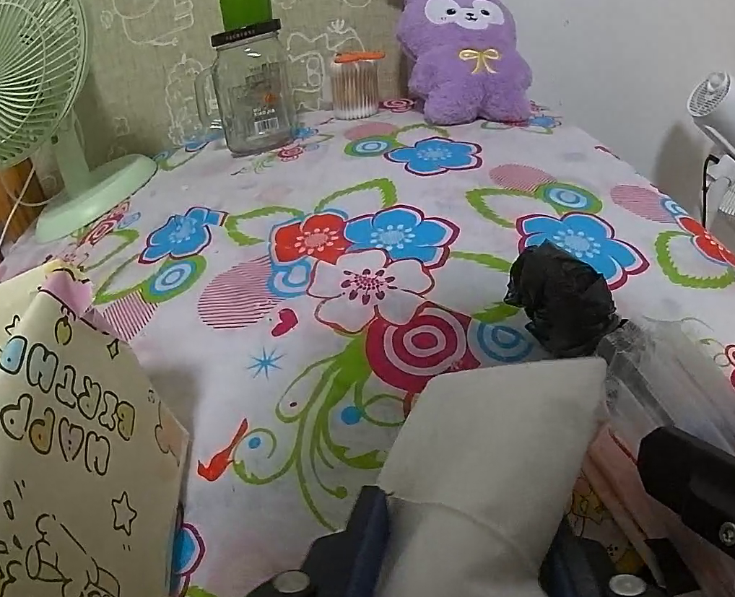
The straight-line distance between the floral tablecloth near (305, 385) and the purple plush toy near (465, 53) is 0.395 metres.
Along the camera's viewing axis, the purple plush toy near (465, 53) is 0.415 metres out.
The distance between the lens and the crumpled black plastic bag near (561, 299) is 0.157 metres.
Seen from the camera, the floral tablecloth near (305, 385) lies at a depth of 0.190 metres.
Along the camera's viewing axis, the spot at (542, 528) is 0.077 metres out.
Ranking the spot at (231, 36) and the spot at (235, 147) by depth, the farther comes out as the spot at (235, 147).
